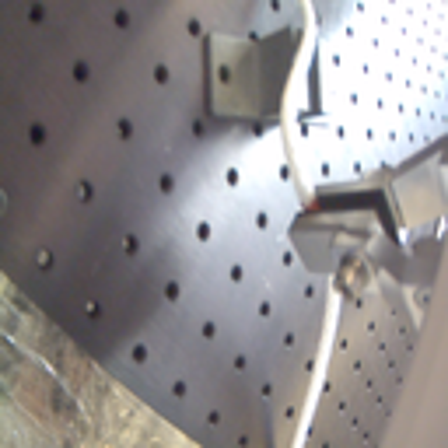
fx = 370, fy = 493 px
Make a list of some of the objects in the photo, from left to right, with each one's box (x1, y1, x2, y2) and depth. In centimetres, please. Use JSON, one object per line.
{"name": "metal angle bracket", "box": [206, 28, 326, 122], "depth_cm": 17.2}
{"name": "white cable", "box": [280, 0, 318, 206], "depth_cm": 14.7}

